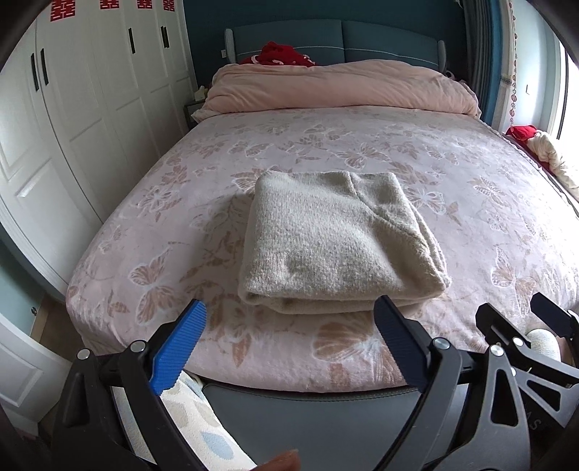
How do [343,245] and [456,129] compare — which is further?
[456,129]

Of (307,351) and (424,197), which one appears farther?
(424,197)

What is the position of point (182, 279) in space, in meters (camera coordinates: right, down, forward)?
(-0.159, 0.064, 0.311)

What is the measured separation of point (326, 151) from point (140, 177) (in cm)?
130.3

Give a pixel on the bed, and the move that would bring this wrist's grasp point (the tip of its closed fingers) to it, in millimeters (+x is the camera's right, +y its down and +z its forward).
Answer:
(470, 181), offset (507, -190, 315)

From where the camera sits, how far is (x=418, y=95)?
3.047 ft

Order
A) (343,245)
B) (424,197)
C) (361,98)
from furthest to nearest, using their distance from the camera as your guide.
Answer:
(361,98) → (424,197) → (343,245)

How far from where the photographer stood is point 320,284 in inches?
9.67

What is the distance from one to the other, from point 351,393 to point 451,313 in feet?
0.573

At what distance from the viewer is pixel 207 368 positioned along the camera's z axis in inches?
8.73

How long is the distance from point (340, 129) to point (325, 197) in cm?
48.7

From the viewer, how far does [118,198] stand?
1056 mm

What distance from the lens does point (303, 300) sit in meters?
0.262

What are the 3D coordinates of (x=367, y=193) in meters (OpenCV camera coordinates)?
(0.133, -0.073, 0.349)

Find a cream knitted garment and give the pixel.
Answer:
[333, 243]

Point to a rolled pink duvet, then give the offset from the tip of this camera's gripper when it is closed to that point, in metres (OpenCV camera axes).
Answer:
[340, 87], offset (0.264, -0.772, 0.763)

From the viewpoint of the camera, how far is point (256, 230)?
11.94 inches

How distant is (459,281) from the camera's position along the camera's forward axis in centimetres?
26.0

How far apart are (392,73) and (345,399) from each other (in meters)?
1.583

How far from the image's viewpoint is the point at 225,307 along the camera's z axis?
27.8cm
